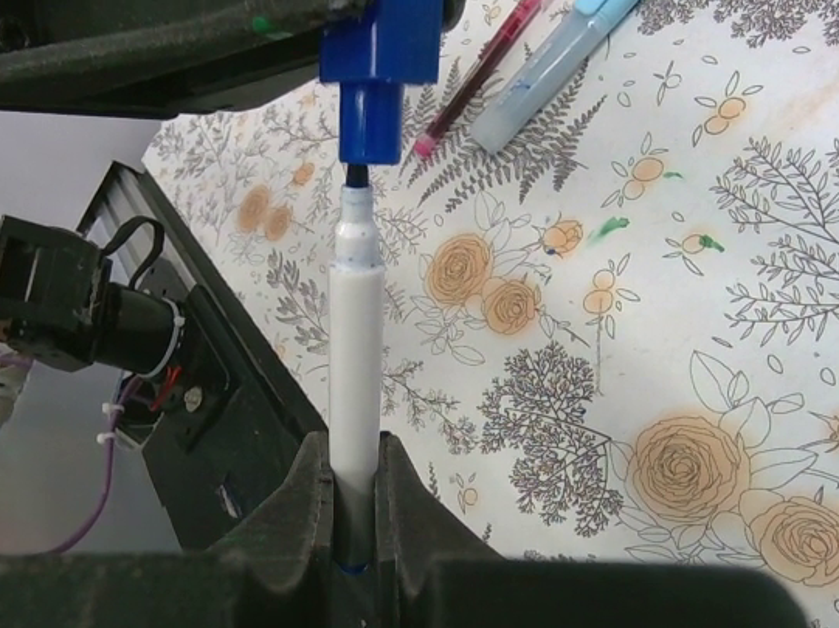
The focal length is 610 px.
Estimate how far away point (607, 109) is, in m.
0.280
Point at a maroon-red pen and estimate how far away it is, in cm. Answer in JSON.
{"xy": [528, 14], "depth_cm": 32.4}
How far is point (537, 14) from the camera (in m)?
0.324
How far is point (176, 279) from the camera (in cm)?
51.9
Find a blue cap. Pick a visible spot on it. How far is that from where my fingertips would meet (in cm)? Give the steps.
Where the fingertips would meet: at (359, 449), depth ≈ 14.9 cm
Blue cap: at (380, 53), depth ≈ 7.5 cm
Forward = object depth - fingertip depth = 7.5 - 14.9 = -7.4 cm
Right of the fingertips ≈ 0.3 cm
Down from the fingertips ≈ -5.9 cm
Straight-line distance = sqrt(forward^2 + right^2 + down^2) = sqrt((-7.4)^2 + 0.3^2 + (-5.9)^2) = 9.5 cm
